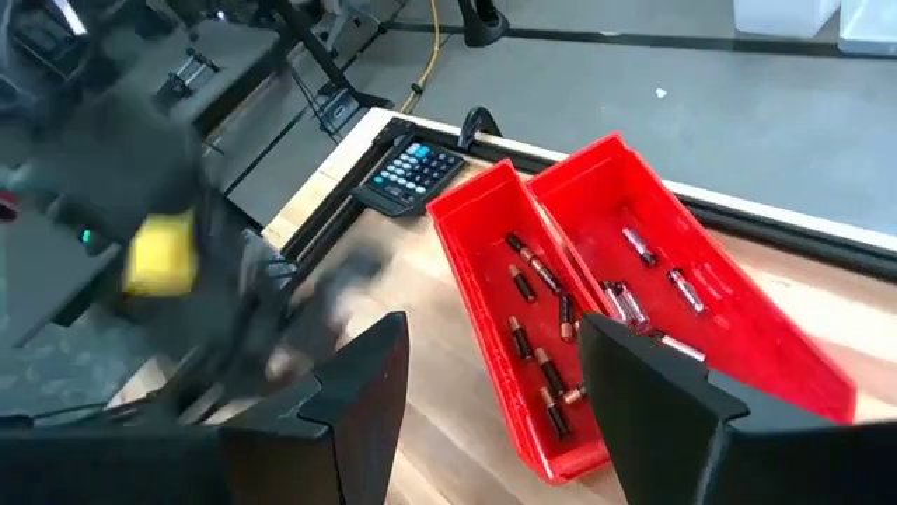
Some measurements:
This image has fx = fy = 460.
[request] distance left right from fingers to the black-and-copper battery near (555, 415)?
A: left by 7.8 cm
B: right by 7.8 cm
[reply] B
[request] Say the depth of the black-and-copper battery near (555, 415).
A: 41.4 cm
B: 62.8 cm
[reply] A
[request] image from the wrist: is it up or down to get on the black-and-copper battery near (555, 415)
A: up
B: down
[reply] B
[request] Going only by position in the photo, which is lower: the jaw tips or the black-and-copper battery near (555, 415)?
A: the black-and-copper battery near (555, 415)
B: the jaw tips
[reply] A
